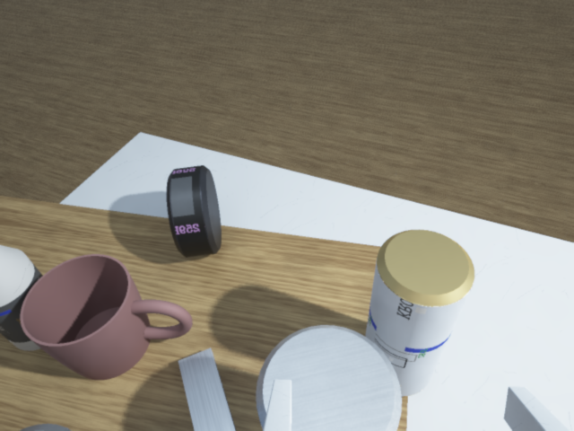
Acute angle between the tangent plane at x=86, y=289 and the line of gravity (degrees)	5 deg
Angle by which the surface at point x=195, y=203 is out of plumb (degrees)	54 deg
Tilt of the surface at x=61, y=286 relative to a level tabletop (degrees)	88 deg
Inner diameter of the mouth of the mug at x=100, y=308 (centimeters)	7.5 centimeters
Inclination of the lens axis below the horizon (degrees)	46 deg
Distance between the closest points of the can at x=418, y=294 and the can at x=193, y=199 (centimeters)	15.2 centimeters
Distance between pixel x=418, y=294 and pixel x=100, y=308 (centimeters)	28.5 centimeters
